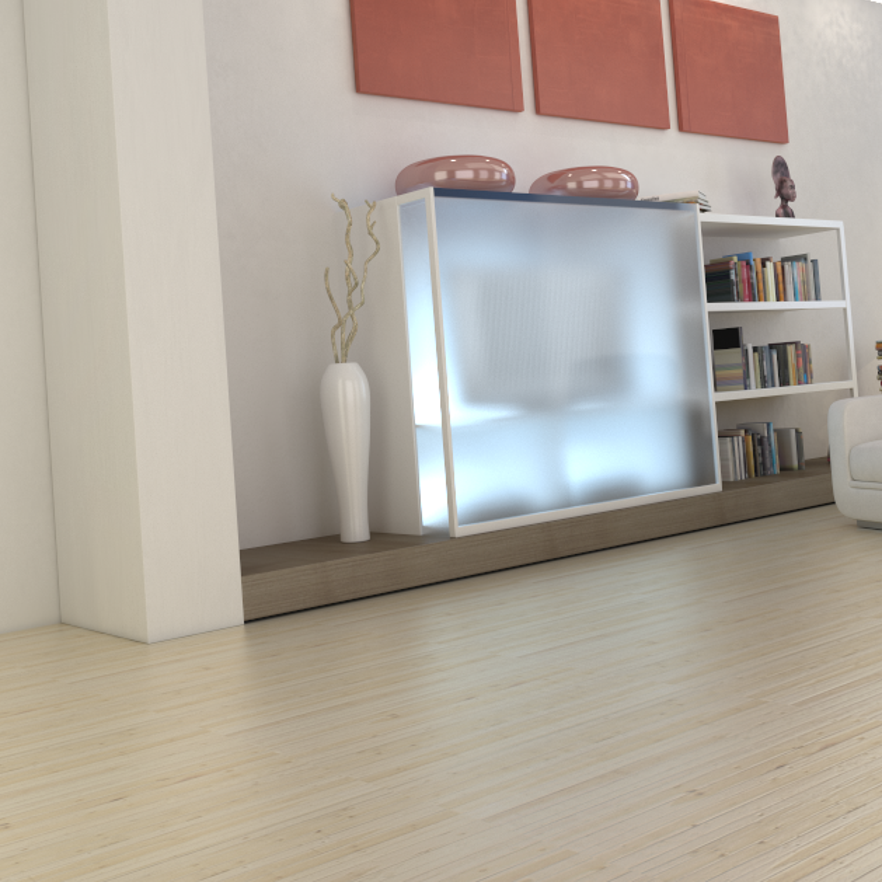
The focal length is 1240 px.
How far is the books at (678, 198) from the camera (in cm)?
661.9
